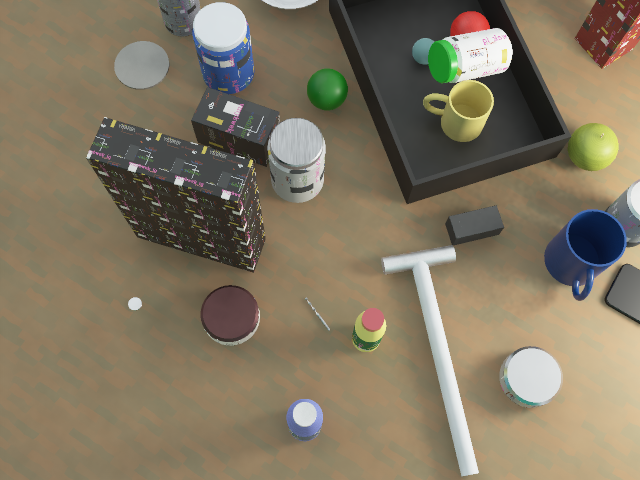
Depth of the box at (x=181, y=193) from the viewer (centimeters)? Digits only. 92.1
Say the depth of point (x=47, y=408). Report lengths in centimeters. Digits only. 109.6
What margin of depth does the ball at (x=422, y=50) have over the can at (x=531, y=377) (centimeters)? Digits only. 16.3
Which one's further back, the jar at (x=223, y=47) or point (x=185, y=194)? jar at (x=223, y=47)
